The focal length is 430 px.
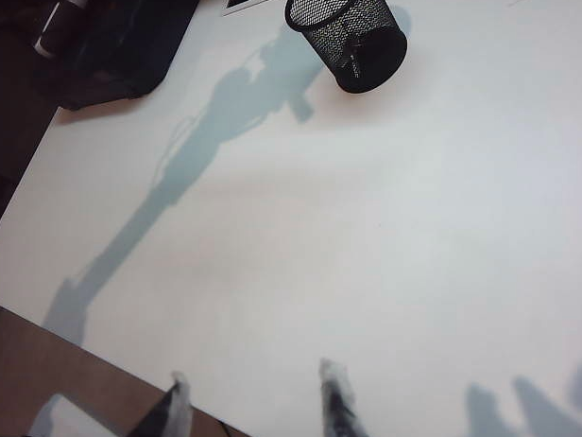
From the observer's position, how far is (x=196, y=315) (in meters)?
0.46

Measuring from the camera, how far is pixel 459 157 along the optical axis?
362 millimetres

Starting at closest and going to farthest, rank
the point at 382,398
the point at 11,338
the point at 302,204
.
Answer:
the point at 382,398 < the point at 302,204 < the point at 11,338

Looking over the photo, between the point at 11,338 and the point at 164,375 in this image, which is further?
the point at 11,338

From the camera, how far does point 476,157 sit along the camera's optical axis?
353 mm

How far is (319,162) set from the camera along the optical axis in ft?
1.49

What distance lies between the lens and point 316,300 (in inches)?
15.18

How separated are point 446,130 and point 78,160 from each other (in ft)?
2.27

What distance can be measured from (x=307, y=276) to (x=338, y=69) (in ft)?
0.71

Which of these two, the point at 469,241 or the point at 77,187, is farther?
the point at 77,187

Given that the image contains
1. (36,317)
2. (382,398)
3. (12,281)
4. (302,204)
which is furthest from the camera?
(12,281)

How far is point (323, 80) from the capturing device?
50.3 cm

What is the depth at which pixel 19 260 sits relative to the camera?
0.79m

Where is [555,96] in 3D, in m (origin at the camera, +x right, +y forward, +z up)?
(0.206, 0.335, 0.096)

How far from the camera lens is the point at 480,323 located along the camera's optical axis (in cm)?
30.0

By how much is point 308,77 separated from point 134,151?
33.6 cm

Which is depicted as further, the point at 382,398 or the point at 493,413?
the point at 382,398

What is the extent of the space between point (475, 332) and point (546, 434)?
71 millimetres

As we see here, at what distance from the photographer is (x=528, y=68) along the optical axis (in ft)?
1.18

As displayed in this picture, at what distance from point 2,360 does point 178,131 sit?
2374mm

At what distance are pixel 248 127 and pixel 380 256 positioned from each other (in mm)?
273

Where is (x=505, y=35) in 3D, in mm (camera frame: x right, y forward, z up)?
(192, 384, 163)

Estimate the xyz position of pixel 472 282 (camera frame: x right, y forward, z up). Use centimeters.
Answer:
(13.3, 31.4, -4.7)
